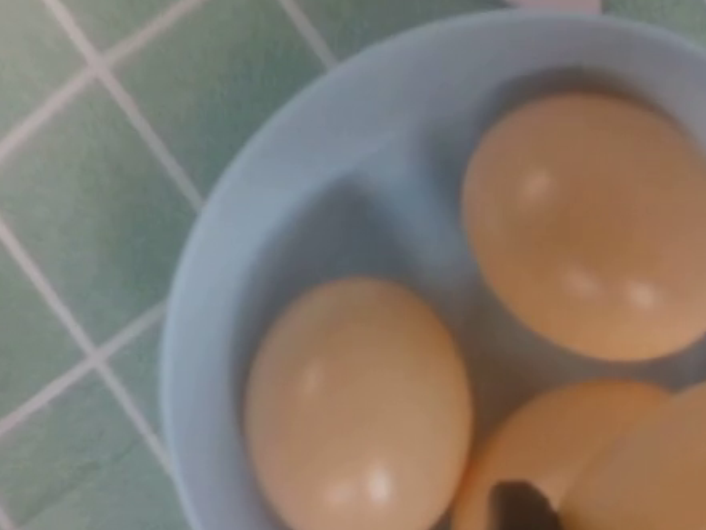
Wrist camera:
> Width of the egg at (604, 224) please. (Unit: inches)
From the image, the width of the egg at (604, 224) is estimated at 1.7in.
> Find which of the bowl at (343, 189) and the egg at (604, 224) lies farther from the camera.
Of the two, the bowl at (343, 189) and the egg at (604, 224), the farther is the bowl.
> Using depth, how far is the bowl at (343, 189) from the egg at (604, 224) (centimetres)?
The real-world distance between the bowl at (343, 189) and the egg at (604, 224) is approximately 6.0cm.
